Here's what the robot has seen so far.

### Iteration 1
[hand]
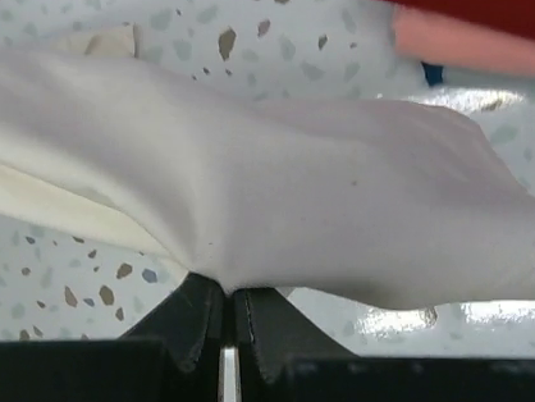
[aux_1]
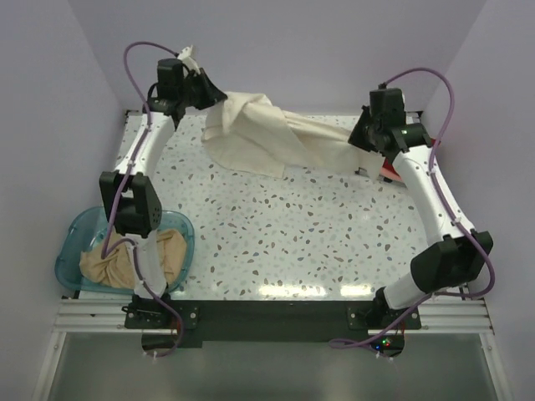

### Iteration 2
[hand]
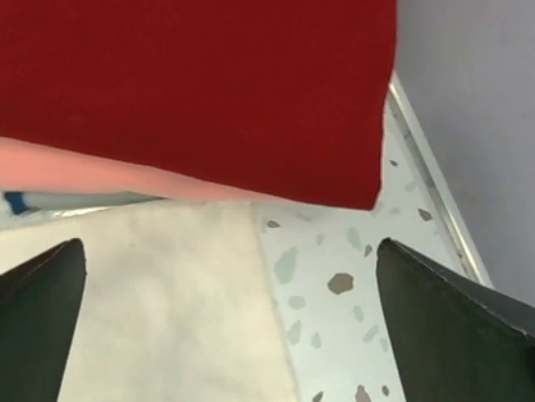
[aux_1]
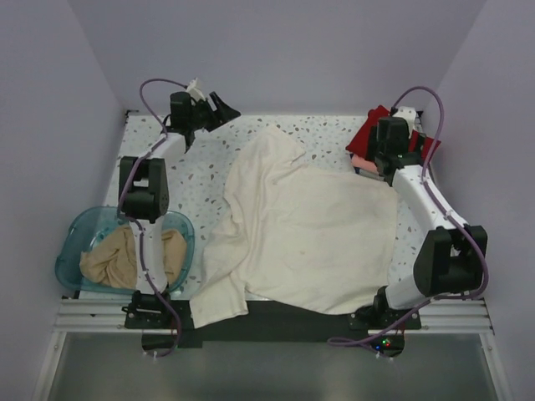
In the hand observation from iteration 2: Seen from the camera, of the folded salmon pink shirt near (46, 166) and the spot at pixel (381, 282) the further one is the folded salmon pink shirt near (46, 166).
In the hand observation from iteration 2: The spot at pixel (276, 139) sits 254 mm from the camera.
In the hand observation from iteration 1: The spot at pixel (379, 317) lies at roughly 391 mm from the camera.
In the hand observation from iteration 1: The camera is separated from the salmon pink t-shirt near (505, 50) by 303 mm.
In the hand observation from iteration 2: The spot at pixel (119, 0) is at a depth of 242 mm.
